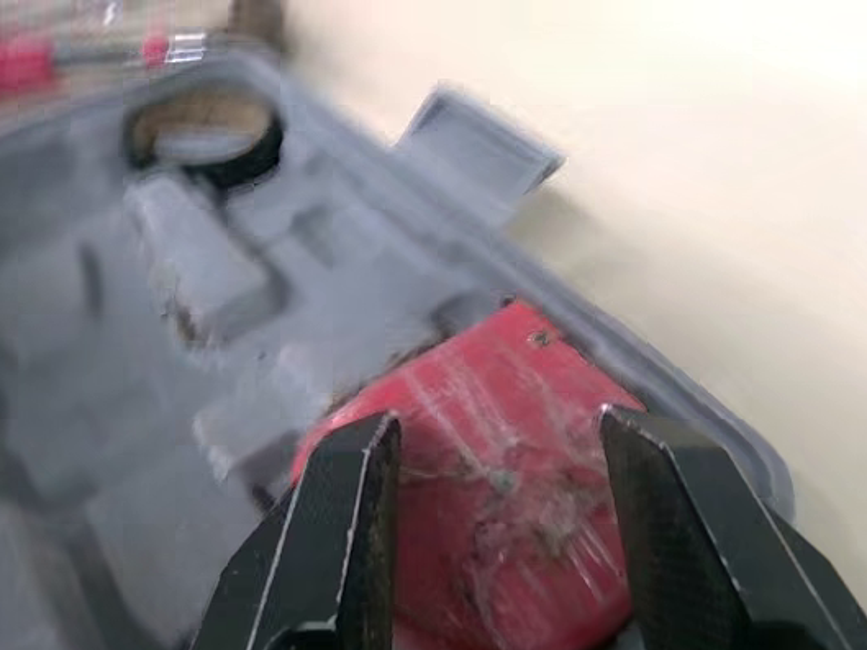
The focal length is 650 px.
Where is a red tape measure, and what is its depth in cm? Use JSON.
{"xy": [485, 541], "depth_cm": 9.4}
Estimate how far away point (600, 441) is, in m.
0.103
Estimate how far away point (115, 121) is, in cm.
18.1
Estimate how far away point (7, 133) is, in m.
0.169
